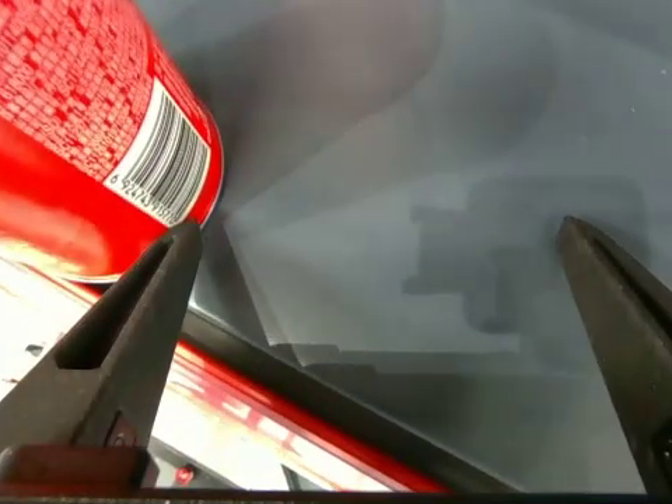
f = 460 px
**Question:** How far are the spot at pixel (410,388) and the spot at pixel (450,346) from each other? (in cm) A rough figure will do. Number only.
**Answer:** 2

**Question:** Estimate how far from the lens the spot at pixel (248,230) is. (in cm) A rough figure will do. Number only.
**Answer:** 15

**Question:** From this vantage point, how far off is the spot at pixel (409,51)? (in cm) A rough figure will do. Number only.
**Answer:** 15

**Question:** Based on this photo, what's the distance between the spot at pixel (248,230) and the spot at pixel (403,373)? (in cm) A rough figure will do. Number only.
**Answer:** 7

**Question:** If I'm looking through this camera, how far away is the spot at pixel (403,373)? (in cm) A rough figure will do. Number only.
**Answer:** 14

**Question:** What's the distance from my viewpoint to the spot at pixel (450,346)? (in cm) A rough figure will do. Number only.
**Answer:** 14

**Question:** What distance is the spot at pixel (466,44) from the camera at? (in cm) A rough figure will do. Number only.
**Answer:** 15

